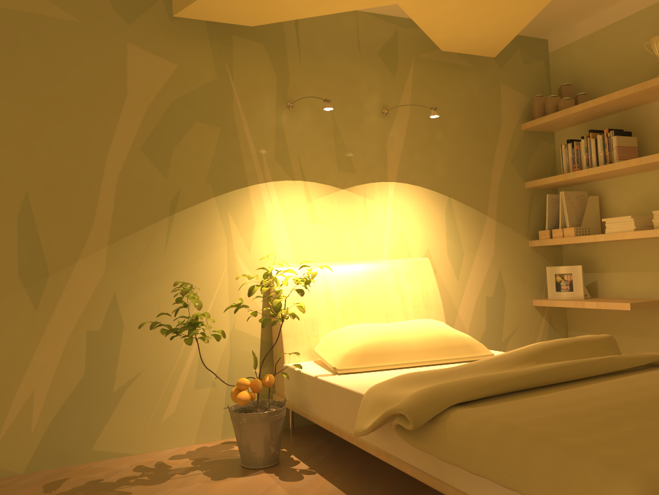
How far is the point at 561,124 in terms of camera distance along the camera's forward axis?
3929 millimetres

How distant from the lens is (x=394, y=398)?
1.97 metres

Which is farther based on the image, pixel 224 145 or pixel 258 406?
pixel 224 145

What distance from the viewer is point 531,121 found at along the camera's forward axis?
3.94 metres

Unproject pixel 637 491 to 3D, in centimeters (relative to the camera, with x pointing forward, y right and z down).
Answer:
(112, 58, 46)

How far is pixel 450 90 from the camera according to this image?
3.80m

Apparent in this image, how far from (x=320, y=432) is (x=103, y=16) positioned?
7.84 ft

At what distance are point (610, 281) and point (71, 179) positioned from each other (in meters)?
3.24

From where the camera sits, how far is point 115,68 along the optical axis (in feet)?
9.66

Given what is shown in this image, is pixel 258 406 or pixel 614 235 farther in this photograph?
pixel 614 235

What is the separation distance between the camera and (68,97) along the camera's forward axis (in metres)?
2.85

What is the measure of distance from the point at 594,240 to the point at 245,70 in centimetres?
227

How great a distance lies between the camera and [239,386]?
8.48 ft

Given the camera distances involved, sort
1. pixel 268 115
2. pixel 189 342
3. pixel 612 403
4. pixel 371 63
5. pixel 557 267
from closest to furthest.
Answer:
pixel 612 403
pixel 189 342
pixel 268 115
pixel 371 63
pixel 557 267

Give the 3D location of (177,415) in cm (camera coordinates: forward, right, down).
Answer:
(298, -77, 85)

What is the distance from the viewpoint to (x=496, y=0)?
295 cm

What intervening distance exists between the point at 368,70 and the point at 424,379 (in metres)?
2.10

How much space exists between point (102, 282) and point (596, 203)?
300 cm

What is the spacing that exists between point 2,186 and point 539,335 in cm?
332

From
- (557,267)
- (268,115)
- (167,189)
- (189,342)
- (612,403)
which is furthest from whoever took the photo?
(557,267)

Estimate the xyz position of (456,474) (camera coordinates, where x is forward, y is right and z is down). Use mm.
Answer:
(1696, 365, 654)

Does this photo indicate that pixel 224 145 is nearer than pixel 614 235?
Yes

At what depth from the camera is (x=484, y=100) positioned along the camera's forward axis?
391cm
